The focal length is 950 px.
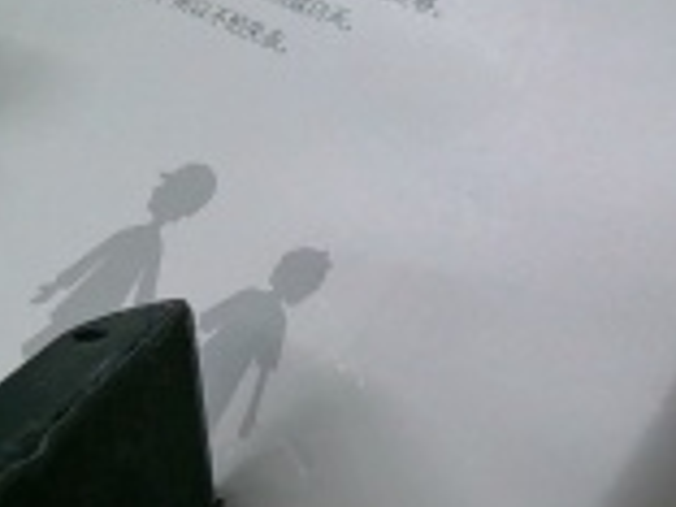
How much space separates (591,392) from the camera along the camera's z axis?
8.6cm

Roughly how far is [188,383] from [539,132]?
4.4 centimetres

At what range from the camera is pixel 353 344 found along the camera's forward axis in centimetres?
11.0

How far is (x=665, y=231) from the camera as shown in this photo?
0.294 feet

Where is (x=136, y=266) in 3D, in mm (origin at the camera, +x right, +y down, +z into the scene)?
(-25, 2, 128)

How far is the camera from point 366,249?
115 millimetres

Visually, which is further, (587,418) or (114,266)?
(114,266)

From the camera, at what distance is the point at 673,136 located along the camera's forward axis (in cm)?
9.4

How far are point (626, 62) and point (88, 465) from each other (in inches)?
2.61

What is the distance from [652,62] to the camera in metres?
0.098

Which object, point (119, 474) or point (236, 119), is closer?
point (119, 474)

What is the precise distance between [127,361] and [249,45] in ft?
0.214

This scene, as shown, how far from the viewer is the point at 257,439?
110mm

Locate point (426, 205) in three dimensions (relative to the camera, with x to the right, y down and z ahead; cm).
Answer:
(1.1, -0.6, 11.4)

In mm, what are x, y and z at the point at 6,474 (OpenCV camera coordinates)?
(-21, 15, 66)

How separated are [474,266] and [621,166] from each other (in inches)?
0.72

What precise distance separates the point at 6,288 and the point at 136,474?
0.060 meters

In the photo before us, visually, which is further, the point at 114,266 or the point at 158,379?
the point at 114,266

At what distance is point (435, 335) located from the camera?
0.314ft

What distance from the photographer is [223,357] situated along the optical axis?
0.384 ft

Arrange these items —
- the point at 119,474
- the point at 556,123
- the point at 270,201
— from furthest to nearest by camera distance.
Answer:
the point at 270,201 > the point at 556,123 > the point at 119,474

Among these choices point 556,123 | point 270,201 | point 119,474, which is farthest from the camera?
point 270,201

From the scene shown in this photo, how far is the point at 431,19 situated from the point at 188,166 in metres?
0.037
